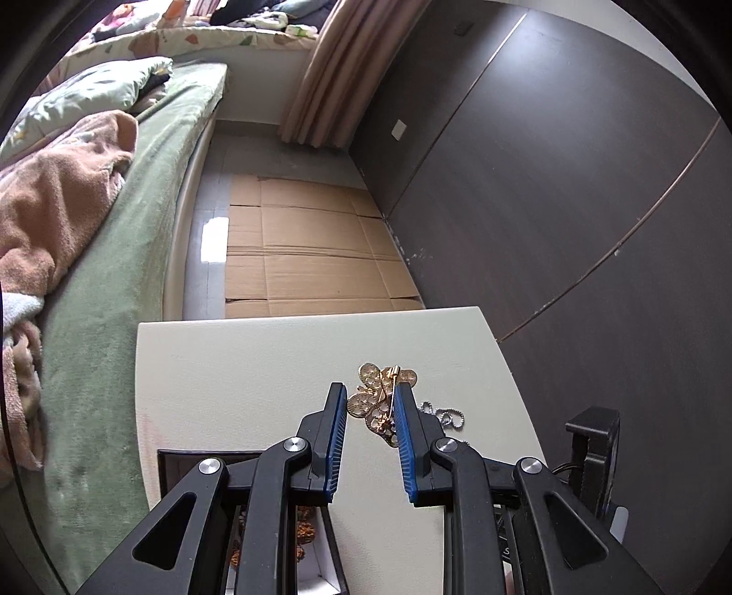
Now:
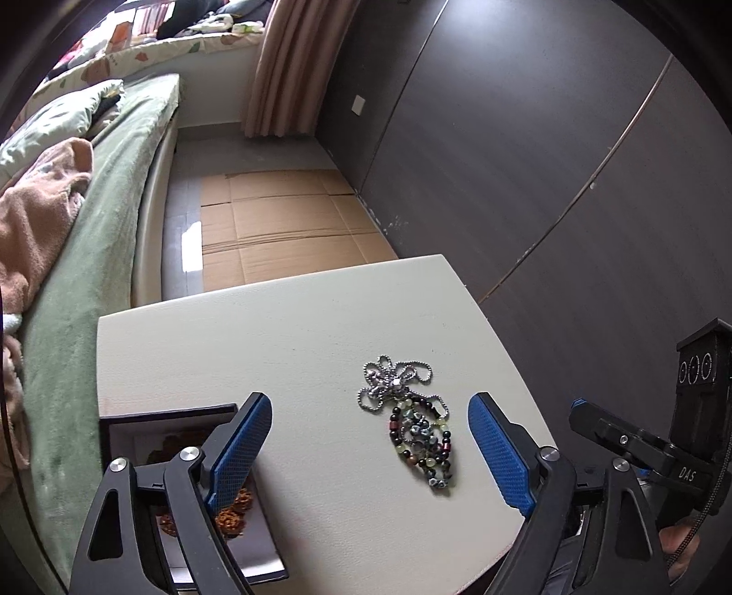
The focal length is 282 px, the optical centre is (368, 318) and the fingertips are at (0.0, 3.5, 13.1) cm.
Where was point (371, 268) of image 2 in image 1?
[412, 315]
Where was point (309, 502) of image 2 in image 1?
[352, 531]
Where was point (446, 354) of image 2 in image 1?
[473, 404]
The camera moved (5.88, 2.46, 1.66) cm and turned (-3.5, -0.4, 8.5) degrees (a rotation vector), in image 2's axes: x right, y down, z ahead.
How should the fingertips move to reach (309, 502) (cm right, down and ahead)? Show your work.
Match in image 1: (352, 531)
Lens distortion: too large to triangulate
Estimated depth ≈ 18.2 cm
Right of the camera ≈ -4.5 cm
Down from the camera ≈ 14.3 cm
Offset = (right, down, depth) - fingertips = (-4.5, 14.3, 18.2) - (0.0, 3.5, 13.1) = (-4.5, 10.8, 5.1) cm
Between the fingers? no
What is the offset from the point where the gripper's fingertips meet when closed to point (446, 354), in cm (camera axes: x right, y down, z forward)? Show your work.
Match in image 1: (473, 404)
Lens distortion: too large to triangulate
Estimated depth ≈ 30.1 cm
Right of the camera ≈ 8.6 cm
Down from the camera ≈ 4.0 cm
Offset = (right, down, depth) - fingertips = (8.6, 4.0, 30.1) - (0.0, 3.5, 13.1) = (8.6, 0.5, 17.0) cm
Between the fingers? no
